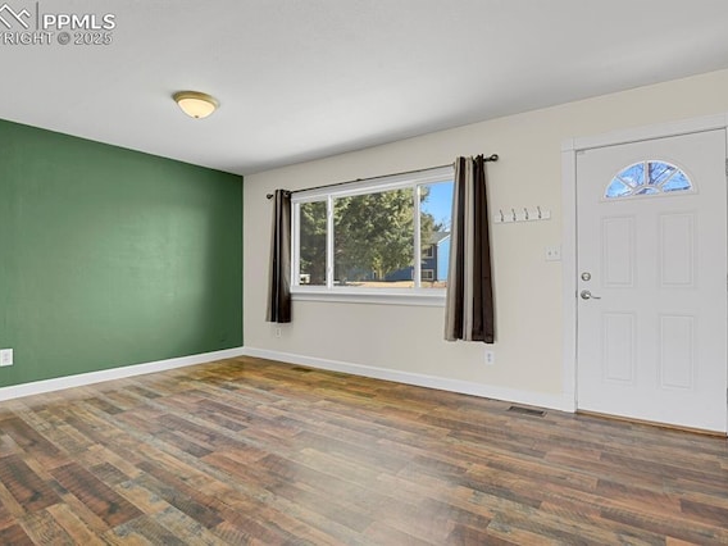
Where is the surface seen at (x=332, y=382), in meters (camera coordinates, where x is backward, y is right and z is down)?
(-4.18, -0.31, 1.09)

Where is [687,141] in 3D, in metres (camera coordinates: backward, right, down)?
(-2.85, 2.20, -0.90)

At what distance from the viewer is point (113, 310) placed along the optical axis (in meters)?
4.34

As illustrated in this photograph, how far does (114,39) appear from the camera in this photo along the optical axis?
240cm

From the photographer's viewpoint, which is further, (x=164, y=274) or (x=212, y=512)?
(x=164, y=274)

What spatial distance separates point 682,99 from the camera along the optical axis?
287 cm

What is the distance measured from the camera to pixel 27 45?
246cm

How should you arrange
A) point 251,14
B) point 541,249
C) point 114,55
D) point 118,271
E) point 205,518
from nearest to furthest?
point 205,518 < point 251,14 < point 114,55 < point 541,249 < point 118,271

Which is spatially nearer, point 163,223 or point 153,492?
point 153,492

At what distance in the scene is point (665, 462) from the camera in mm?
2359

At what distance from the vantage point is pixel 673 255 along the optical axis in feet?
9.48

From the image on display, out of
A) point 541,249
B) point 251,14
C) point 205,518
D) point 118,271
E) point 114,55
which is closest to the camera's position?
point 205,518

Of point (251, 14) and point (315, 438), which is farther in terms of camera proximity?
point (315, 438)

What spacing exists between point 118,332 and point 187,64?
2961 mm

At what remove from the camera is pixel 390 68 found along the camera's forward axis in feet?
8.97

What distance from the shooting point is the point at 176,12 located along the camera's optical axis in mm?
2153

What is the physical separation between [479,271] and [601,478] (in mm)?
1782

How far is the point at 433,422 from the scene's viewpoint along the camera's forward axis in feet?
9.94

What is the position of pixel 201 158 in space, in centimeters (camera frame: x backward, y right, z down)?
(-484, -187, -132)

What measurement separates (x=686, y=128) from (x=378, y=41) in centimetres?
217

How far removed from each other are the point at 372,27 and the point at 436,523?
247cm

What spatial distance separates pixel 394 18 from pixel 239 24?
2.75 ft

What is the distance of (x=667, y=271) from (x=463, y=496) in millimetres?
2158
